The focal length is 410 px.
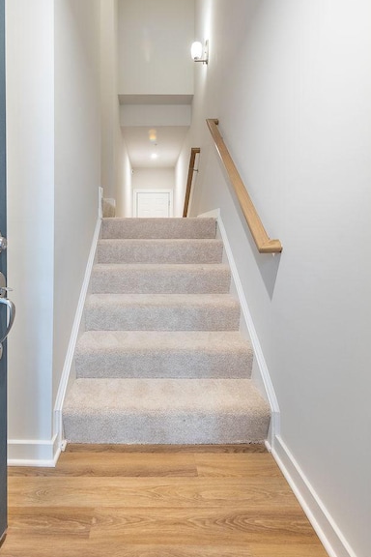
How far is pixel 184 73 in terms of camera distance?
4.75 metres

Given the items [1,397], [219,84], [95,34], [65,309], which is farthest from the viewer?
[219,84]

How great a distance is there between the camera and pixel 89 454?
6.12ft

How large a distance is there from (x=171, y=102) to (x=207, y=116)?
1.53 m

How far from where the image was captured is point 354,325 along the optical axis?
46.3 inches

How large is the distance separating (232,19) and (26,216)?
209 centimetres

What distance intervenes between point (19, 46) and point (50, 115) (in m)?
0.31

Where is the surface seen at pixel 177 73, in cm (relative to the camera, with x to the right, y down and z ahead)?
(-9, -242, 475)

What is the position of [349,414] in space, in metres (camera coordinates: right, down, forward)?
(0.48, 0.39, 1.21)

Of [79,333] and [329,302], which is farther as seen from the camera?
[79,333]

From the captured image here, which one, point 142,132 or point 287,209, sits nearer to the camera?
point 287,209

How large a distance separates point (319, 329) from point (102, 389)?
1168 mm

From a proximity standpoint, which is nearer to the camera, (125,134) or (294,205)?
(294,205)

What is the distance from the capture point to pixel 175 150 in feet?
21.4

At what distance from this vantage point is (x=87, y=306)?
7.93 ft

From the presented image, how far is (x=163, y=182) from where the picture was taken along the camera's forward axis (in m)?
8.45

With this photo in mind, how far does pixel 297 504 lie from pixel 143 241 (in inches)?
75.8

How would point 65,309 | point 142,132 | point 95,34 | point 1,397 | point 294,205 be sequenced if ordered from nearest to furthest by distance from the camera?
point 1,397 → point 294,205 → point 65,309 → point 95,34 → point 142,132

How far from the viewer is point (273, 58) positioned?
1901mm

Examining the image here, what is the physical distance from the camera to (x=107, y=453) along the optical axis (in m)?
1.87

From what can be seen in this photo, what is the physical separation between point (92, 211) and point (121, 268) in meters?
0.46

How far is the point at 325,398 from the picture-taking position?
138cm

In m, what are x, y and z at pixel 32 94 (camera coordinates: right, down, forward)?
(-0.64, -0.78, 1.70)
